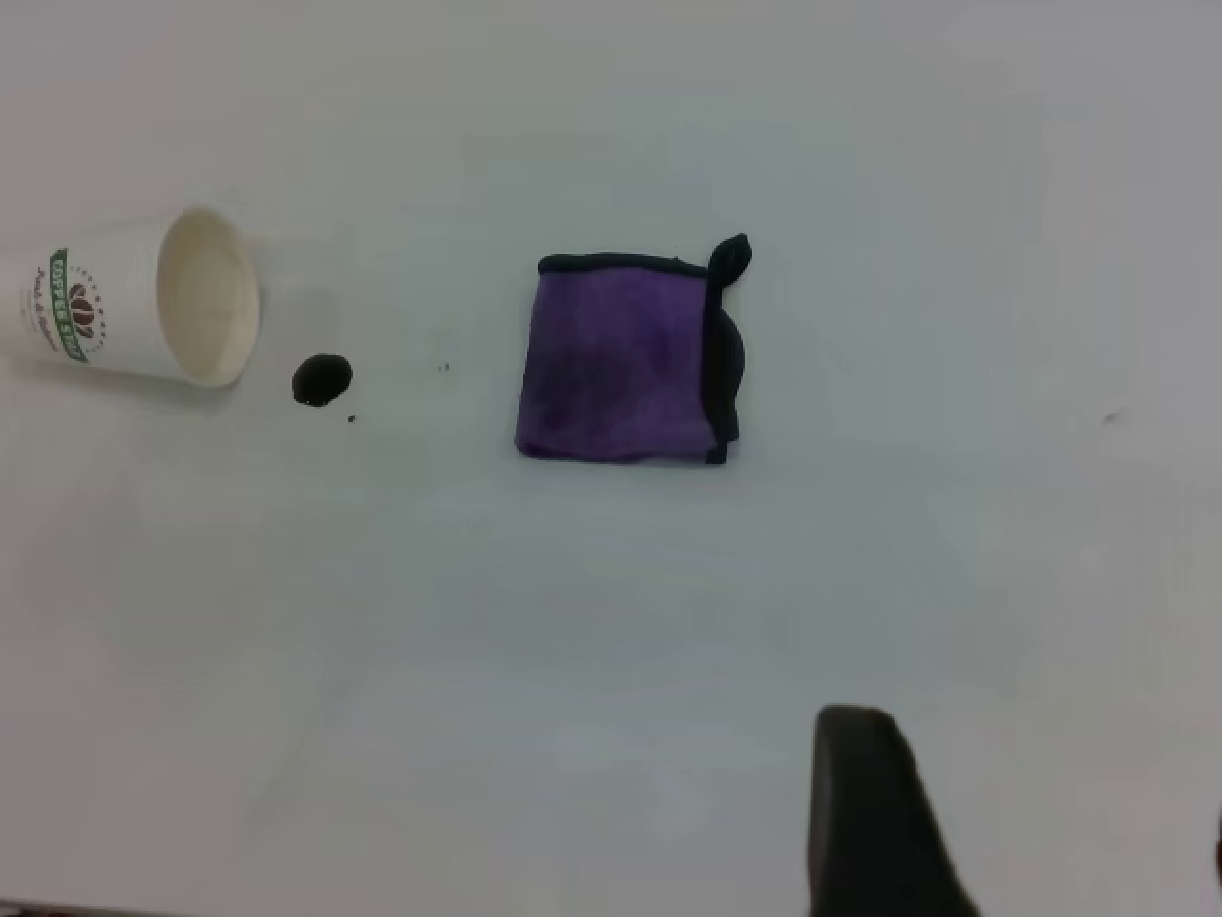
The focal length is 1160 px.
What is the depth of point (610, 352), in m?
0.590
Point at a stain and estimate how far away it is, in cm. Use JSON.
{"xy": [321, 379], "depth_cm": 61.0}
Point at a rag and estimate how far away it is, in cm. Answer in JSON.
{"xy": [625, 362], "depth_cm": 58.6}
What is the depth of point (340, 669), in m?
0.523
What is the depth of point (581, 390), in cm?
58.1
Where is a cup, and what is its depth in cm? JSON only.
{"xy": [144, 297], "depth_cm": 56.0}
